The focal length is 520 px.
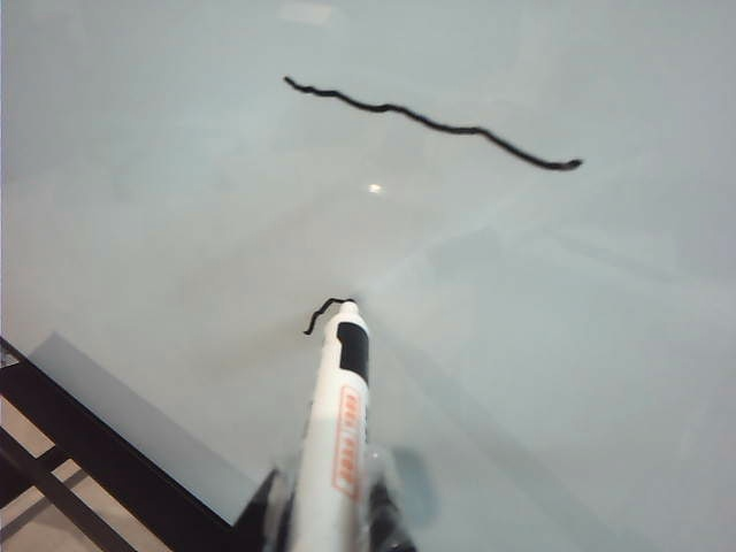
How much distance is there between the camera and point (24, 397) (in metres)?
0.475

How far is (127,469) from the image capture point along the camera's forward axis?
43.0cm

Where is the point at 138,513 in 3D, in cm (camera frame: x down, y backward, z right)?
(18.4, -40.3, -18.1)

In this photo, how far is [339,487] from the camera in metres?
0.091

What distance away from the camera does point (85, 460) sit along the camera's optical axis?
1.426 ft

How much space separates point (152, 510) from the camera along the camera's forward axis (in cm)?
40.5

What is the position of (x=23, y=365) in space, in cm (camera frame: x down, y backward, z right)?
(8.7, -50.5, -33.8)

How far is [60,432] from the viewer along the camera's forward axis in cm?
45.3

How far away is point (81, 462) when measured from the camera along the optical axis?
0.434 m

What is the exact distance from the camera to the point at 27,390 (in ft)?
1.582

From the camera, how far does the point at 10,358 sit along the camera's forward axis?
0.521 metres
